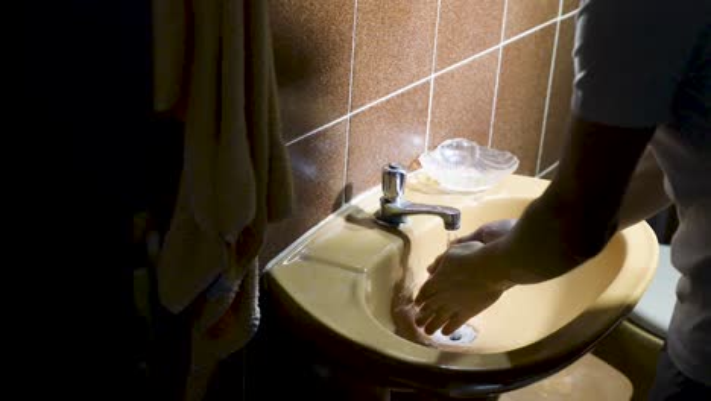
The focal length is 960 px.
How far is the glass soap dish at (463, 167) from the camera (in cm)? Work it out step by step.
Endpoints: (419, 161), (519, 161)
Physical span ≈ 15.0 cm
Span in pixels = 519 − 419 = 100 px
Distance from the camera = focal length × physical span ÷ span in pixels = 960 × 15.0 ÷ 100 = 144.0 cm
